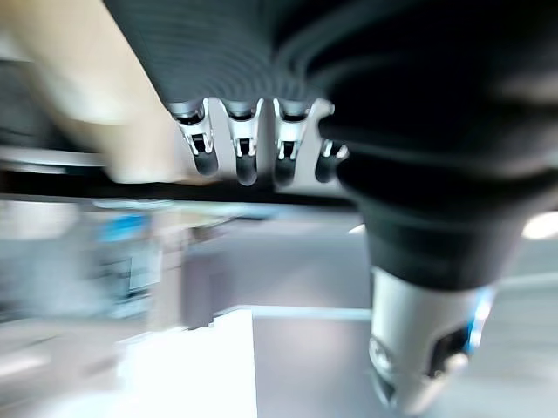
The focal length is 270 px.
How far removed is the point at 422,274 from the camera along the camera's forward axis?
0.212 ft

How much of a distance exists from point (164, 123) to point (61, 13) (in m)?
0.10

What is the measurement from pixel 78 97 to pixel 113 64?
0.03 metres

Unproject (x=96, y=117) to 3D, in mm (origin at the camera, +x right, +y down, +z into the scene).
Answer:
(-140, -79, 200)

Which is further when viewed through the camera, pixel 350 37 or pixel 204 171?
pixel 204 171

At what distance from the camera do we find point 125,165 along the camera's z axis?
23.3cm

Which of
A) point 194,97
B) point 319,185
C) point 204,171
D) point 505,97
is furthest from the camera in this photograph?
point 319,185

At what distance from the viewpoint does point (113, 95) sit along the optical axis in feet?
0.64

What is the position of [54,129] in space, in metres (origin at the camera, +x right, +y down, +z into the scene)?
(-0.182, -0.076, 0.212)

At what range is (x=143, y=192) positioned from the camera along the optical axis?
0.845 feet

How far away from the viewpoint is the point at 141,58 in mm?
65

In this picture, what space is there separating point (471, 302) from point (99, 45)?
23.1cm

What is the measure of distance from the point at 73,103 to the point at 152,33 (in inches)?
7.22

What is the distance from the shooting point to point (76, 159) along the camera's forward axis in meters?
0.24

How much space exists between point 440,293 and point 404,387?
7.4cm

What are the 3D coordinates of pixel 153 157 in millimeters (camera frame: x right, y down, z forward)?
(-121, -63, 249)

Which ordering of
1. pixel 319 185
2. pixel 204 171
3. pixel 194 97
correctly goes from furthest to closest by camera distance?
1. pixel 319 185
2. pixel 204 171
3. pixel 194 97

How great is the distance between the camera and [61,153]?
0.24 m

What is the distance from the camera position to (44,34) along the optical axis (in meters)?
0.15

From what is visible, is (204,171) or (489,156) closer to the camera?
(489,156)

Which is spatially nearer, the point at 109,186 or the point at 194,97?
the point at 194,97

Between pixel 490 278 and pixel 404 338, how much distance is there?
29 mm

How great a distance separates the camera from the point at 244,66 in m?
0.06
